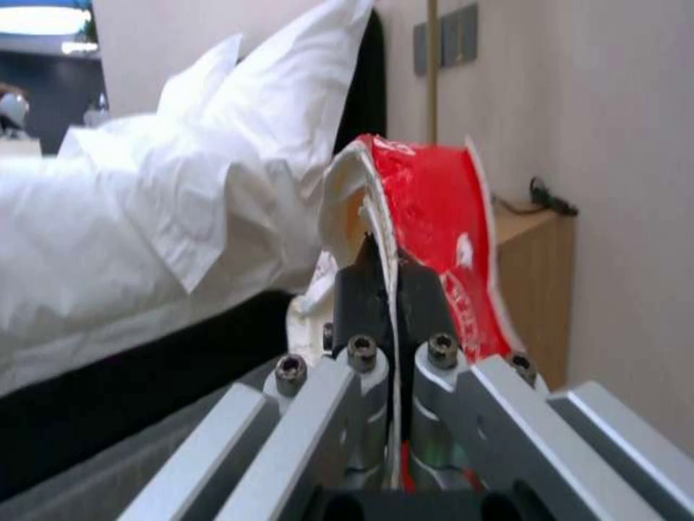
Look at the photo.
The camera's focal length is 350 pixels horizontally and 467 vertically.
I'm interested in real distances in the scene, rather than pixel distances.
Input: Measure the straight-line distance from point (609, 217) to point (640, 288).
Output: 4.3 inches.
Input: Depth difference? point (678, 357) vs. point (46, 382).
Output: 3.5 inches.
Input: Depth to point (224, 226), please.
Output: 21.8 inches.
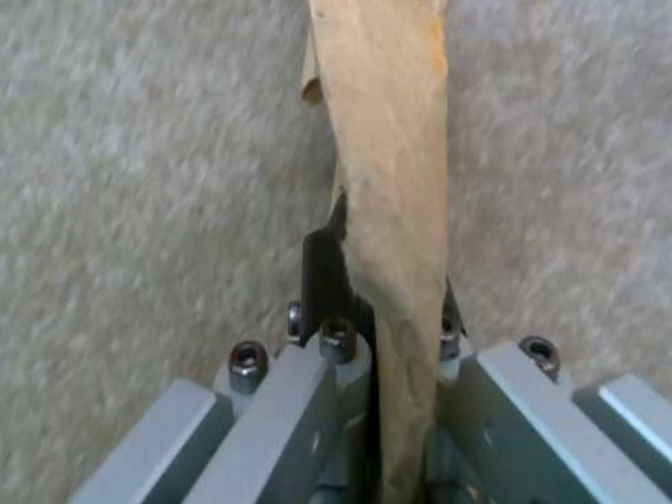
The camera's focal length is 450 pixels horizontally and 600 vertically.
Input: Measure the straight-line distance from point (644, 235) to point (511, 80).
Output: 2.6 inches.
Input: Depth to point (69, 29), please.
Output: 6.1 inches.
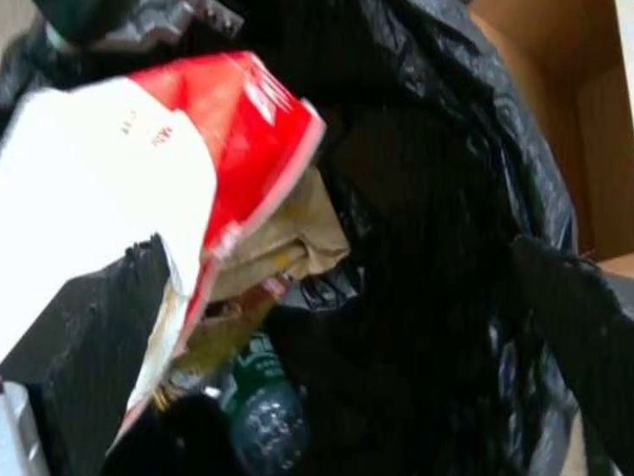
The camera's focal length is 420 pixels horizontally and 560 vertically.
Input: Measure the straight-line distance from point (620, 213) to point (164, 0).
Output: 30.2 inches.
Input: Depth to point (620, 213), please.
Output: 27.6 inches.
